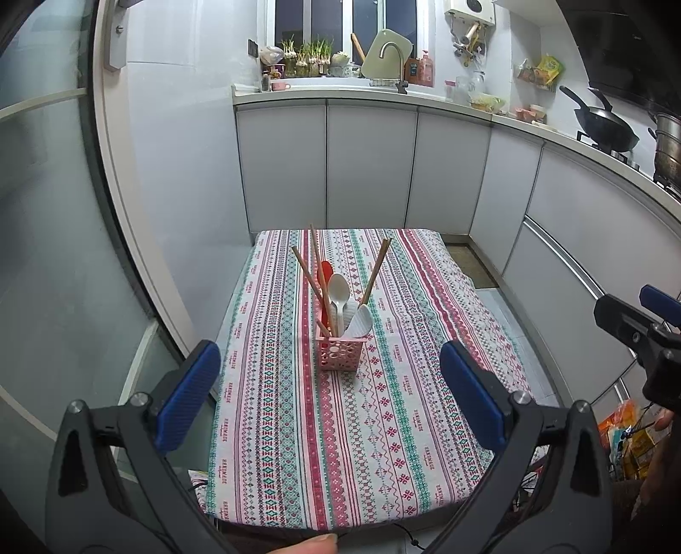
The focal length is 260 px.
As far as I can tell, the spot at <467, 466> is 11.0 in from the camera.
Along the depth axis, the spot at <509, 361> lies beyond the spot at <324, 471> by 5.6 in.
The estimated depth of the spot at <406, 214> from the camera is 50.5 in.
